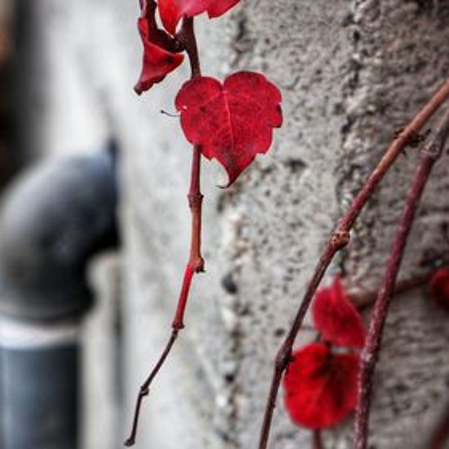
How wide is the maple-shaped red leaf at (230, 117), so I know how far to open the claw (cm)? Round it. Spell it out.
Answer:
Five centimetres
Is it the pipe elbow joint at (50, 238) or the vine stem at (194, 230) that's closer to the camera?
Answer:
The vine stem
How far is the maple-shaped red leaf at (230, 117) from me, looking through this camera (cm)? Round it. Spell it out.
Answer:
Fifty-seven centimetres
